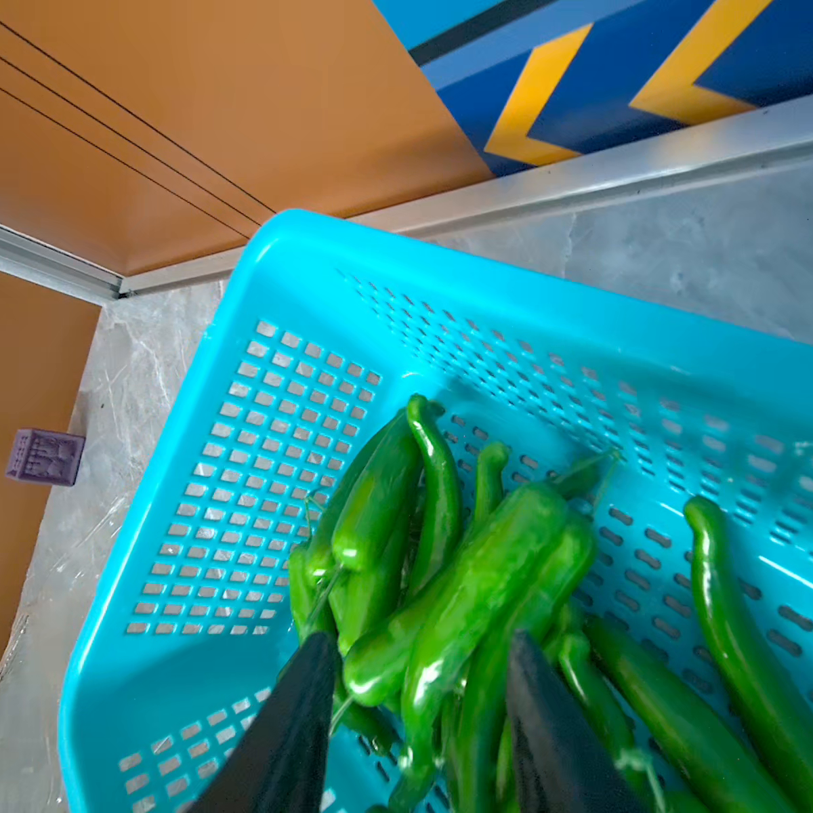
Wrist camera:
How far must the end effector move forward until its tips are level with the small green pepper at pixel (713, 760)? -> 13mm in the pointing direction.
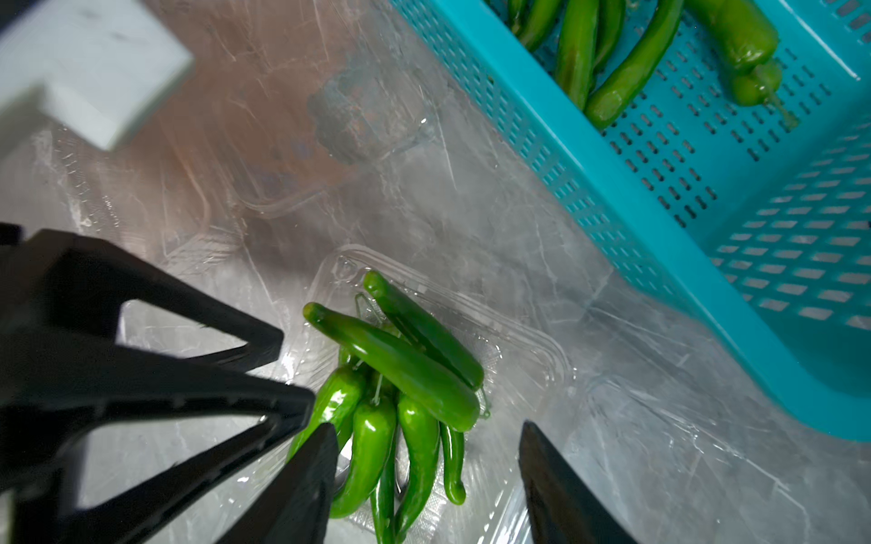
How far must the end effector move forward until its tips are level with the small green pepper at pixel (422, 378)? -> 47mm in the pointing direction.
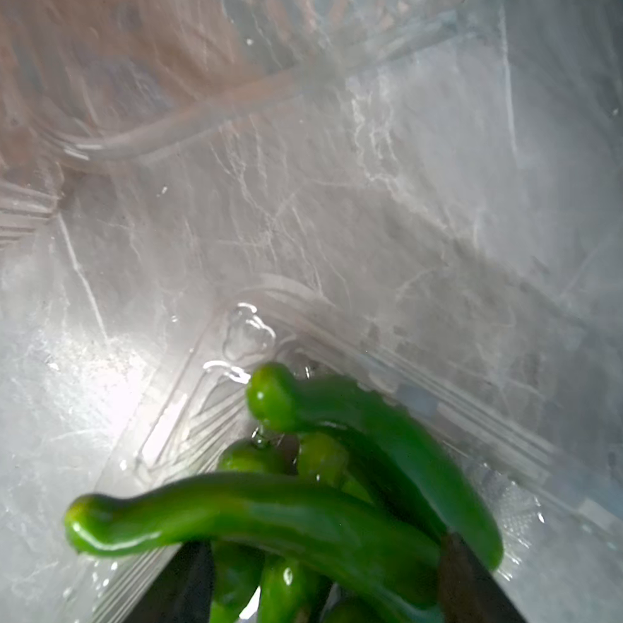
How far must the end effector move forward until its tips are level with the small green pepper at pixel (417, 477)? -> 20mm in the pointing direction.
